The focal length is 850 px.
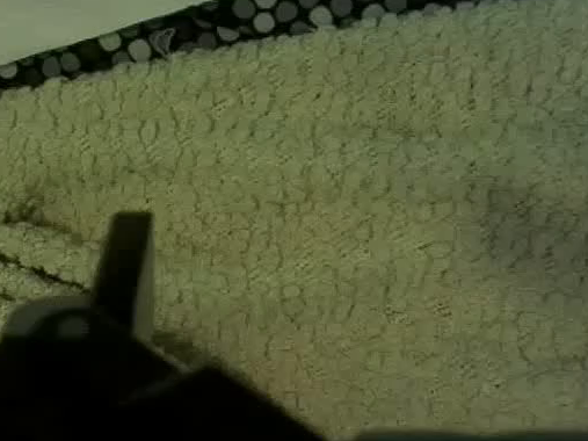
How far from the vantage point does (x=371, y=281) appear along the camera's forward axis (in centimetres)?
49.3

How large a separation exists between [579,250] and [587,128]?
6.4cm

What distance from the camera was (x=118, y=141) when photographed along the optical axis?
0.489 m

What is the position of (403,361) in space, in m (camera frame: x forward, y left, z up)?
(0.497, -0.060, -0.079)

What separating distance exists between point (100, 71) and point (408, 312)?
22.5cm

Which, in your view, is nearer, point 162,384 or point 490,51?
point 162,384

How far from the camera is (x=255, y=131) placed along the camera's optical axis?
0.478 m

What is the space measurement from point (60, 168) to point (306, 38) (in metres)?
0.165

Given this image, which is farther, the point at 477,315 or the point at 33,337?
the point at 477,315

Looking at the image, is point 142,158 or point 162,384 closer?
point 162,384

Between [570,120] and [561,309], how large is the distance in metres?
0.101

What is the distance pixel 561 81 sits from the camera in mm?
444

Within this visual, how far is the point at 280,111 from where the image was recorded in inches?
18.65

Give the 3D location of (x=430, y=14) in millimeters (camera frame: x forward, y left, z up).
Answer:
(460, -73, 112)

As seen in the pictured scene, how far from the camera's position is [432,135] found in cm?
46.5

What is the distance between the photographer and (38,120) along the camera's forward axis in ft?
1.612

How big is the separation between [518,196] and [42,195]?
0.899ft

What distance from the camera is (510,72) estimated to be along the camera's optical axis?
447 millimetres

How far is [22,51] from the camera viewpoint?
486 millimetres

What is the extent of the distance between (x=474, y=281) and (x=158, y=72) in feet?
0.693

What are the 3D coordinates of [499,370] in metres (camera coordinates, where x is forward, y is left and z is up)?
(0.485, -0.111, -0.081)
